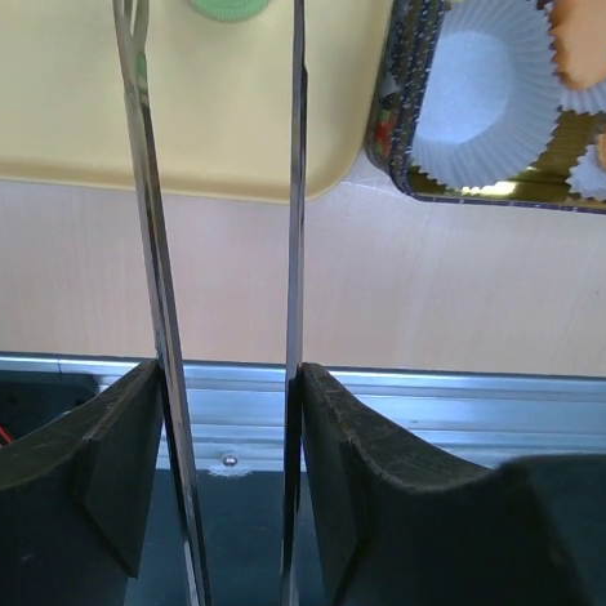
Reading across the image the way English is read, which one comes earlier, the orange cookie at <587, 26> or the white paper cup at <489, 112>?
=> The white paper cup
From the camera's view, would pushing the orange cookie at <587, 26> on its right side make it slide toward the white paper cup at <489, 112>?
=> Yes
